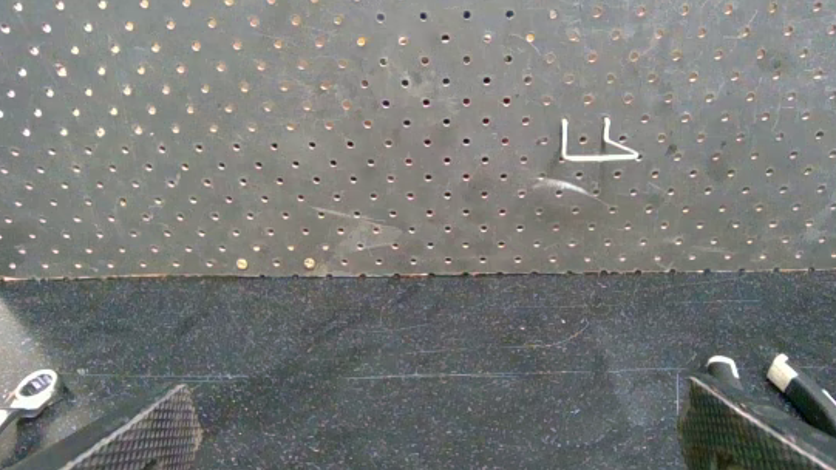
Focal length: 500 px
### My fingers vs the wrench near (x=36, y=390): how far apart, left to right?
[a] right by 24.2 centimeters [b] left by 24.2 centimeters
b

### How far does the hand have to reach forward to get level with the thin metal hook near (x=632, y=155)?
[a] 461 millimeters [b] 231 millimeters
b

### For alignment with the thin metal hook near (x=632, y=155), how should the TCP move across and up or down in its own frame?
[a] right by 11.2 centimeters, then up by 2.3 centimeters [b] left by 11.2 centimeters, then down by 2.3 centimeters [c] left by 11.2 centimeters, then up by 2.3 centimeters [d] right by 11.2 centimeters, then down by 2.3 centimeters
d

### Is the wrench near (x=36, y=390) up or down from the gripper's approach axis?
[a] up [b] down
b

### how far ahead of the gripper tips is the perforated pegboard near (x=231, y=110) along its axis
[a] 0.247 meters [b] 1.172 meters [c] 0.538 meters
a

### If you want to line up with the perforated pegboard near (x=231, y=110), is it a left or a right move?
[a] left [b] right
a

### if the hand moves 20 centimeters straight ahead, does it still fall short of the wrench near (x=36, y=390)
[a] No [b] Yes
a

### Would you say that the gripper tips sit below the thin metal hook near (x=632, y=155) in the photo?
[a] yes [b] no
a

